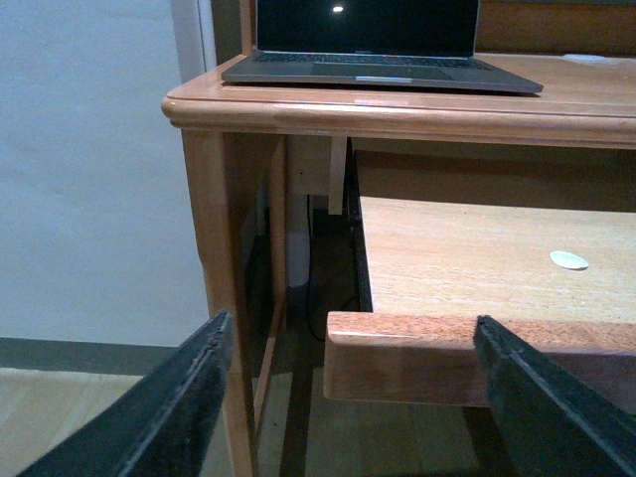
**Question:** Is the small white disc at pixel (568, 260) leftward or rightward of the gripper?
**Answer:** right

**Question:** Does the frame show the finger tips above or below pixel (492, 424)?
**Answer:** above

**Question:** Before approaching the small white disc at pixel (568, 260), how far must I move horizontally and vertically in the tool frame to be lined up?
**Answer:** right by 0.167 metres, down by 0.078 metres

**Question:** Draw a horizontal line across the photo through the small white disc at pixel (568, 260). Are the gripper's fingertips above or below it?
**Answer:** below

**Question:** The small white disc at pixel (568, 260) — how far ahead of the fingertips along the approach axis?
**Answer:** 0.154 metres

